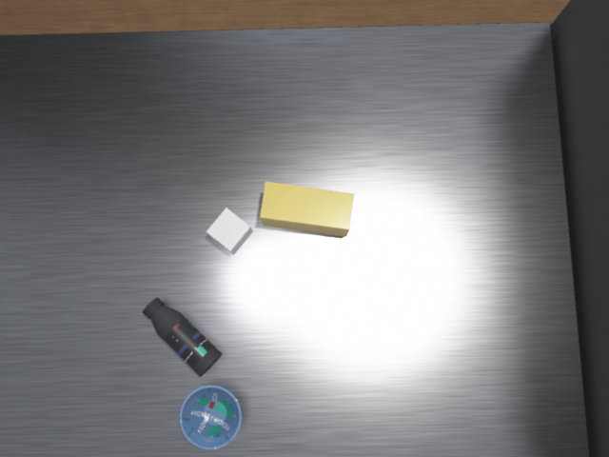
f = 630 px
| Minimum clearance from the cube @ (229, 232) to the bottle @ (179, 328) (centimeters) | 11.0 centimeters |
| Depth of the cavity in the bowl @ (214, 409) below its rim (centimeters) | 4.3 centimeters |
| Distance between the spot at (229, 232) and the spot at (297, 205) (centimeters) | 10.4 centimeters |
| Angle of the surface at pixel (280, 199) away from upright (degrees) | 90 deg |
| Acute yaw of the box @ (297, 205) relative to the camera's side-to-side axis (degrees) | 8 deg |
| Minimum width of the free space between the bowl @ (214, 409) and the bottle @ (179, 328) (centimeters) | 1.8 centimeters |
